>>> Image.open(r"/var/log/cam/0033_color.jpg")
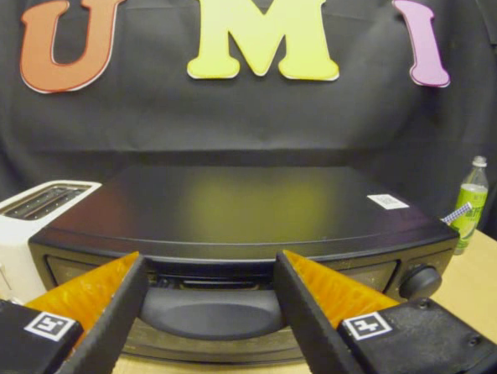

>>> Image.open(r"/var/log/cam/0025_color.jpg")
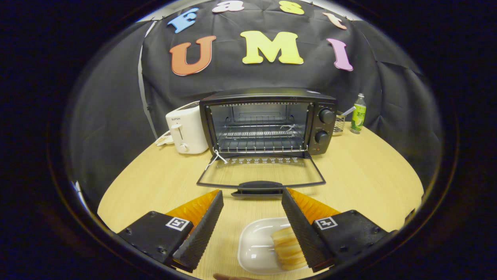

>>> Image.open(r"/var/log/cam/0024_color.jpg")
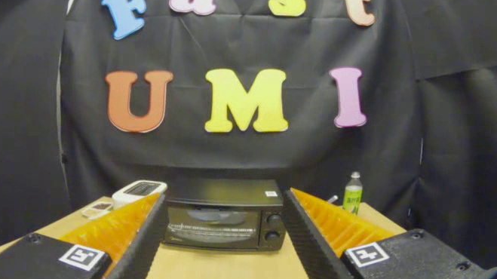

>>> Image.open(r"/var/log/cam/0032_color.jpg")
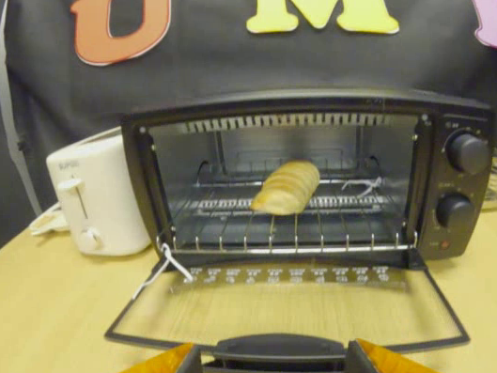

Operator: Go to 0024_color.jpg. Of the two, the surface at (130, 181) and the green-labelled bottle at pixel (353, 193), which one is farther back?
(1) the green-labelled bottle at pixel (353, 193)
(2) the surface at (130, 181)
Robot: 2
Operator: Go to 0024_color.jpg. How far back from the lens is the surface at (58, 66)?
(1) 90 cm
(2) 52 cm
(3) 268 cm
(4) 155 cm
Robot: 1
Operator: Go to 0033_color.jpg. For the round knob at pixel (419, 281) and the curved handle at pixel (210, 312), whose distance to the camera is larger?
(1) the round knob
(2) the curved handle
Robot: 1
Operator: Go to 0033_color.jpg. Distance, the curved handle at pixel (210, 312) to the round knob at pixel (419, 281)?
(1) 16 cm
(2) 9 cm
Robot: 1
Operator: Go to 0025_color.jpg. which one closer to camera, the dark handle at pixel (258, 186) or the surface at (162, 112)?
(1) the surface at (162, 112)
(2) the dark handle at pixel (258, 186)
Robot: 2
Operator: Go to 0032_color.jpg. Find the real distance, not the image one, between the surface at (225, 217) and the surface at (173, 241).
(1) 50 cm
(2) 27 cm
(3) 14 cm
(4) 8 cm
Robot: 4
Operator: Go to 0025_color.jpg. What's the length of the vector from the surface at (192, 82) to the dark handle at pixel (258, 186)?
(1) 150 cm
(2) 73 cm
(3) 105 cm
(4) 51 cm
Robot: 2
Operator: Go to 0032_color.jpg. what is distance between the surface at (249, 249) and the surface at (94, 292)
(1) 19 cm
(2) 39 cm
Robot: 1
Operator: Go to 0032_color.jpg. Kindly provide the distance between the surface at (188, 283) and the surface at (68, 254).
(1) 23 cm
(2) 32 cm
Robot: 1
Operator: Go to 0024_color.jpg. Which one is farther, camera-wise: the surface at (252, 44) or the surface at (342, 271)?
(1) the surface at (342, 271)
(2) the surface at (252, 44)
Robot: 2
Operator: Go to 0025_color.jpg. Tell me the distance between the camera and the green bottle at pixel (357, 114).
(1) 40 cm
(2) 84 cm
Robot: 1
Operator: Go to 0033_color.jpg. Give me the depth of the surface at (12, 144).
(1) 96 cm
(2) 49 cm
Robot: 2
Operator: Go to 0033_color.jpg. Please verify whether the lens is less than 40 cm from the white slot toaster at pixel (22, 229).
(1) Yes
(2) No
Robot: 1
